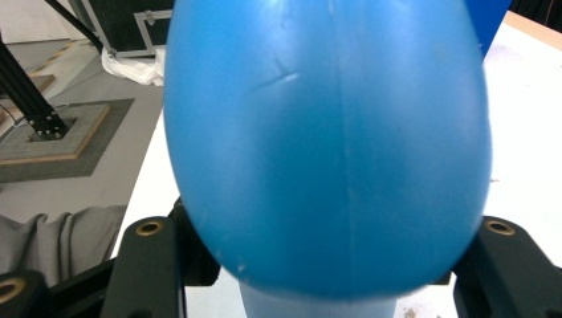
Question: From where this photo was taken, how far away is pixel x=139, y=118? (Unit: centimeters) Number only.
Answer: 149.2

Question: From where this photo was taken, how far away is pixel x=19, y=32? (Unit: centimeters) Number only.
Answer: 231.2

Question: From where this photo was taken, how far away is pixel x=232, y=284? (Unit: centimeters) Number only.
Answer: 17.9

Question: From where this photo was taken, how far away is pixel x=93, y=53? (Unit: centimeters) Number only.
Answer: 216.6

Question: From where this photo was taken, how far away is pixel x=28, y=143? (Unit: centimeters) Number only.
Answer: 136.2

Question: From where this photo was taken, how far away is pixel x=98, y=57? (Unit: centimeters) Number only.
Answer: 210.3

